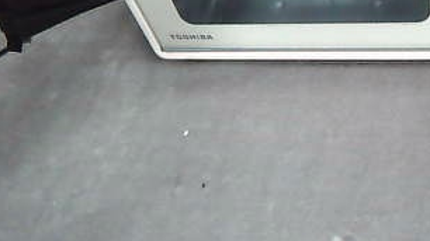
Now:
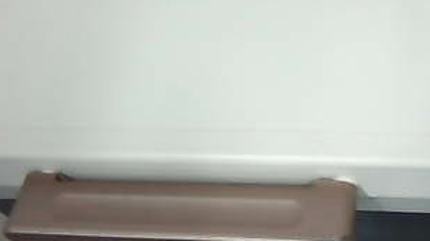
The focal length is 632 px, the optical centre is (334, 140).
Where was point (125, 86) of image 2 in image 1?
out of view
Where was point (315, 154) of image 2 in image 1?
out of view
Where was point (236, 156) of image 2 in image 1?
out of view
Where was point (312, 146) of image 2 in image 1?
out of view
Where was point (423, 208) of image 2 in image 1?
out of view
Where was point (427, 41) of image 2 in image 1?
out of view
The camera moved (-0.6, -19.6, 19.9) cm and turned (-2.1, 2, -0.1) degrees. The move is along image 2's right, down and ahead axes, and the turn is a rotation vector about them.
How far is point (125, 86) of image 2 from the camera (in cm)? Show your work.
In image 1: out of view, so can't triangulate
Estimated depth ≈ 25.7 cm
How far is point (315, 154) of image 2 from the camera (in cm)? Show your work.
In image 1: out of view, so can't triangulate
Estimated depth ≈ 23.2 cm
